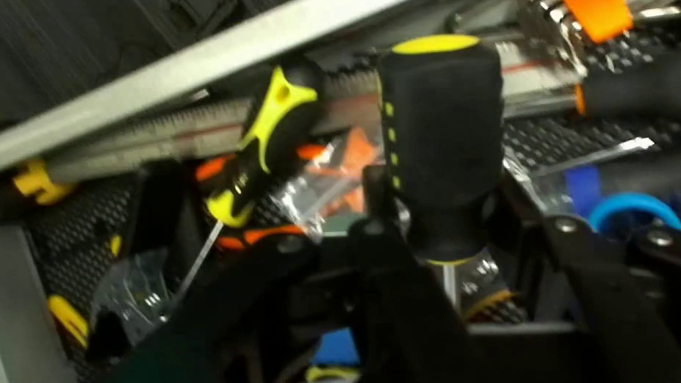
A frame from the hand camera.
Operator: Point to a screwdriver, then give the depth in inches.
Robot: x=440, y=130, 5.3 in
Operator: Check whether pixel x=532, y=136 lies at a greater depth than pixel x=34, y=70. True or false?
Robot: false
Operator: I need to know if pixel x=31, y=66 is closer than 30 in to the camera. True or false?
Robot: false
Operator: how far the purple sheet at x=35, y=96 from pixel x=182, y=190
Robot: I don't see any purple sheet in this image.
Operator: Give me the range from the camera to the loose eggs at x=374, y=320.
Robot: No loose eggs in view, so I can't say.
